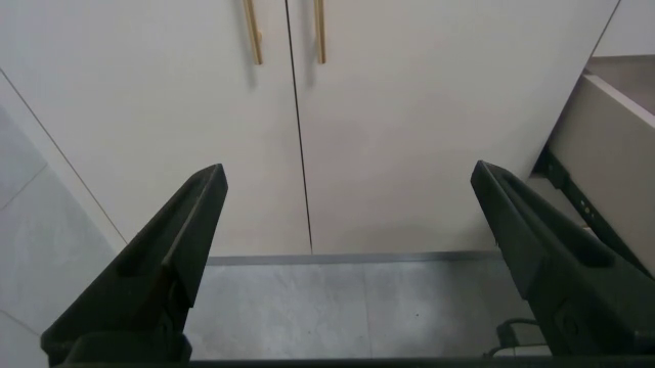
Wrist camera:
Q: Given the point at (434, 179) and the point at (211, 339), return the one closer to the camera.
A: point at (434, 179)
Q: For this image, determine the depth of the point at (27, 124). (Unit: centimeters) Leave out the unit.
A: 49.1
Q: Camera distance of the point at (398, 327)? (Unit: centimeters) Leave out the unit.
A: 77.3
Q: What distance separates the point at (216, 116) from the point at (159, 186)? (Unit: centimeters) Leave out the unit.
A: 20.0
Q: Estimate how far from the lens the point at (159, 186) is. (Unit: centimeters) Leave out the unit.
A: 59.7
